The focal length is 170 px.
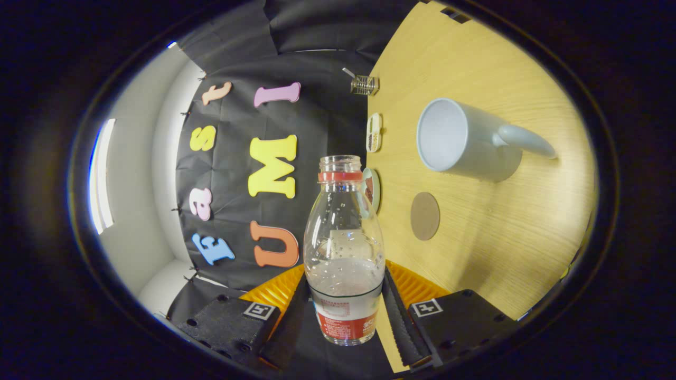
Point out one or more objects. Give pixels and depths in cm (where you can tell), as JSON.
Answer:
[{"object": "wooden table", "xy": [490, 254]}, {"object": "small glass holder", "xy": [364, 85]}, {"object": "pale mug", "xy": [465, 140], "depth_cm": 8.9}, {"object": "clear plastic bottle", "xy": [344, 248]}, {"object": "round brown coaster", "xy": [425, 216], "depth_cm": 27.5}]

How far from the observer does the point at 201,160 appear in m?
0.840

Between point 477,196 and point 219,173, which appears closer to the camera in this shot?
point 477,196

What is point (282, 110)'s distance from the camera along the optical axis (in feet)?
2.567

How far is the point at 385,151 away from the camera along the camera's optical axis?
0.486 meters

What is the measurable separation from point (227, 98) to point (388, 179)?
1172 millimetres

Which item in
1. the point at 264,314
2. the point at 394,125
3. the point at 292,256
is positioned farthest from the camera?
the point at 292,256

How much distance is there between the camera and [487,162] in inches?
3.98

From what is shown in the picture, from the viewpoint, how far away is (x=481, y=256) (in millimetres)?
137

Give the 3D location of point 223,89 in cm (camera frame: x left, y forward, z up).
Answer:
(84.4, 74.8, 86.9)

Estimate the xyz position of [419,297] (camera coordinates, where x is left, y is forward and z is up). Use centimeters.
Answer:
(-4.4, 7.6, -6.6)

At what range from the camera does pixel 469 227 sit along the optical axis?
0.551 feet

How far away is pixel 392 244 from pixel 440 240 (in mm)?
193

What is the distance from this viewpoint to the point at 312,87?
757mm

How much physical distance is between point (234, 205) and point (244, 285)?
711 millimetres

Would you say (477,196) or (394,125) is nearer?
(477,196)

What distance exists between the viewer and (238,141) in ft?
2.682

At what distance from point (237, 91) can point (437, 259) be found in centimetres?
133.6
